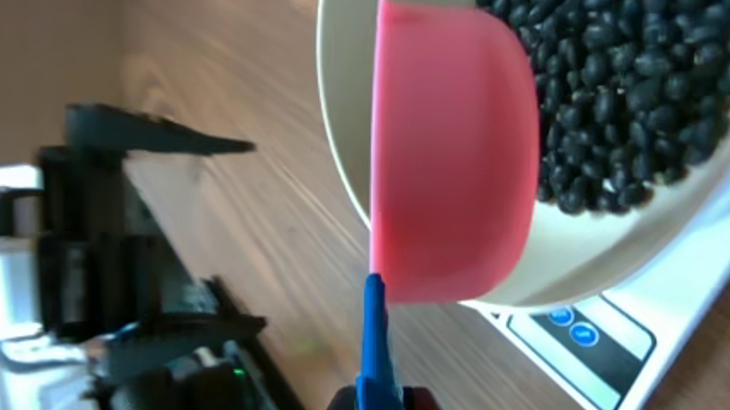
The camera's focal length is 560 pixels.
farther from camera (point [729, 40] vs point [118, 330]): point [118, 330]
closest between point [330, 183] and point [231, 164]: point [330, 183]
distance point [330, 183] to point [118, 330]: 8 inches
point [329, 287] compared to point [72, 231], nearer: point [72, 231]
